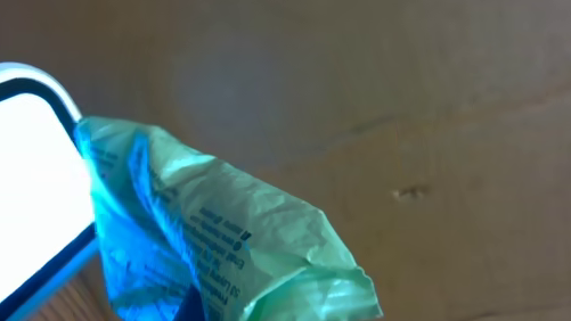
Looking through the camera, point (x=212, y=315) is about 6.9 cm away.
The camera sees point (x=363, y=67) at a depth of 20.3 cm.
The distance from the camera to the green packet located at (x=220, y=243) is 7.7 cm.
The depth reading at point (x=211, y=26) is 20.3 cm.
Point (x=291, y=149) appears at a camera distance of 22.0 cm.
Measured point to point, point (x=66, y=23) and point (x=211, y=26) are 8.9 cm apart.
